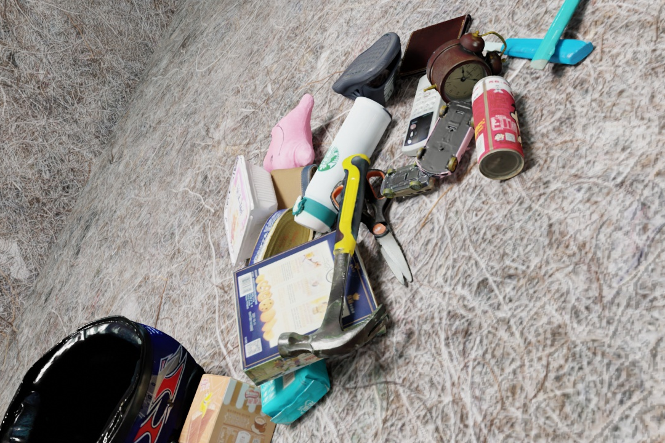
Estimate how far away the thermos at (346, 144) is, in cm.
90.1
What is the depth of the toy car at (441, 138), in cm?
75.5
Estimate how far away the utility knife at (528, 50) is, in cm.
75.3
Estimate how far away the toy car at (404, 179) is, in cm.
78.6
